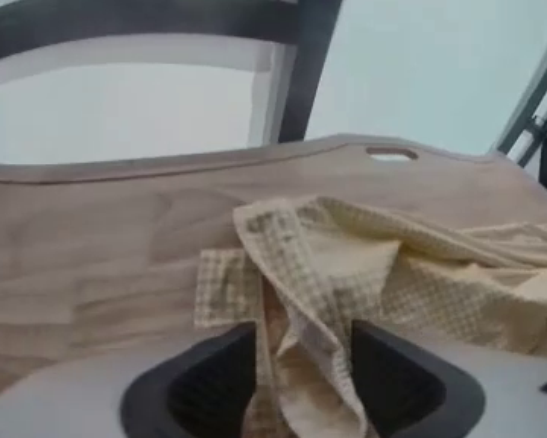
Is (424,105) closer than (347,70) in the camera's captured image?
No

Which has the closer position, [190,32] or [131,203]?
[131,203]

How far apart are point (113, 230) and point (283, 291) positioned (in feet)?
0.476

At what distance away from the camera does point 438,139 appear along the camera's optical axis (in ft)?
3.018

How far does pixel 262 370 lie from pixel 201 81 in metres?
0.565

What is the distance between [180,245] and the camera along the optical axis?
167 millimetres

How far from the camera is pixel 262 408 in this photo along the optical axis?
10.2cm

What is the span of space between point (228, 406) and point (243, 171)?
206 millimetres

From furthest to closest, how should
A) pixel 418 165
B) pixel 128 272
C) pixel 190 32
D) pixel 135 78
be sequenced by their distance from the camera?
pixel 135 78 > pixel 190 32 > pixel 418 165 > pixel 128 272

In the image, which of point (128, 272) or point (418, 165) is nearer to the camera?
point (128, 272)

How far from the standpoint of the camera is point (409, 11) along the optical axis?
17.91 inches

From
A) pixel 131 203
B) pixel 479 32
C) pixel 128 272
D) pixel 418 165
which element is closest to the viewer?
pixel 128 272

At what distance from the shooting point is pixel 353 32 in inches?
19.38

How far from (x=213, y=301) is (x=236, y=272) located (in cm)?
2.6

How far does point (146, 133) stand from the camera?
1.727 feet

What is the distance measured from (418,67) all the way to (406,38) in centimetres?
13.2

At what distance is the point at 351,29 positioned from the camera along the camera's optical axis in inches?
19.17

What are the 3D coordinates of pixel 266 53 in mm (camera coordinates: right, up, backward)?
(-24, 375, -452)

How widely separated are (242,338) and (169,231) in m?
0.116

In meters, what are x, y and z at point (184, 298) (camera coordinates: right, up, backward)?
(-0.057, -0.051, -0.140)

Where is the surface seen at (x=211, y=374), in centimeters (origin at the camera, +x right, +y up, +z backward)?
(-2.1, -5.2, -6.8)

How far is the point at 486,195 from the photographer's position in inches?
11.88

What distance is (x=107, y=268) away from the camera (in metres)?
0.144
